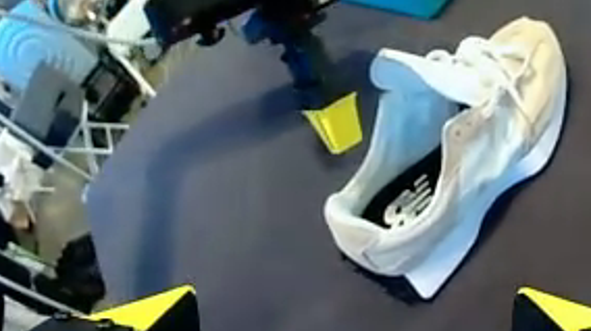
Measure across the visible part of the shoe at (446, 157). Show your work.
True span ≈ 21.3 cm
Endpoints: (406, 280), (485, 39)
Span in the image = √((485 - 406)² + (280 - 39)²) = 254 px
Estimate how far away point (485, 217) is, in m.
0.38
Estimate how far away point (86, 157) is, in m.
2.86
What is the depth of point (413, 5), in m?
0.56
